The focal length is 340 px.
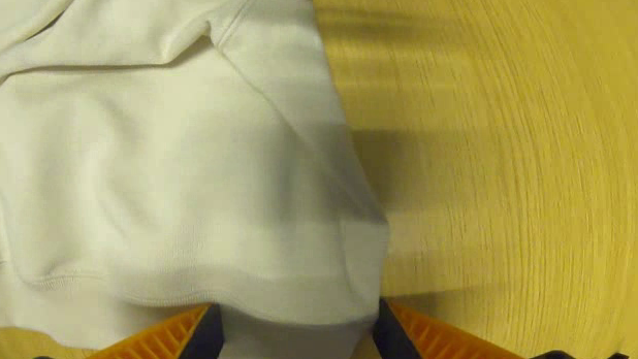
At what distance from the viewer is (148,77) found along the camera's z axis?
12.1 cm

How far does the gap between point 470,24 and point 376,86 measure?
81 mm

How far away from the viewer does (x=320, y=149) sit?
12.7 cm

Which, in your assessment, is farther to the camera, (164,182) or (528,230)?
(528,230)

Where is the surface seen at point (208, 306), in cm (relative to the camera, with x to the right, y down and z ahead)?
(-4.3, 5.9, 11.9)

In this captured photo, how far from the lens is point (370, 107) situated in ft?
0.472

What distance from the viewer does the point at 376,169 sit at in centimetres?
14.0

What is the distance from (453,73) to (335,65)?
6.2 cm

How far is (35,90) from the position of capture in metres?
0.104

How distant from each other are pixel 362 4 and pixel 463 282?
0.166 metres

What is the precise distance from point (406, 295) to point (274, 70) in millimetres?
124

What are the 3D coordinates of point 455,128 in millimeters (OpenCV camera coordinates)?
(66, -27, 147)

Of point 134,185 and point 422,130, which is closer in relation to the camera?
point 134,185

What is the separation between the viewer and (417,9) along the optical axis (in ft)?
0.505

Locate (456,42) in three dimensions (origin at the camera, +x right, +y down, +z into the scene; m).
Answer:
(0.076, -0.082, 0.154)

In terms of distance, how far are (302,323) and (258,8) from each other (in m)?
0.151

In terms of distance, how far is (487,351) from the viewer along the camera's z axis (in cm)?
8.9

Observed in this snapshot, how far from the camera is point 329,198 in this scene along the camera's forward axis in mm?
128

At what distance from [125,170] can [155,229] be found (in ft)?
0.095

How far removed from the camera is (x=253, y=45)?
0.123 metres
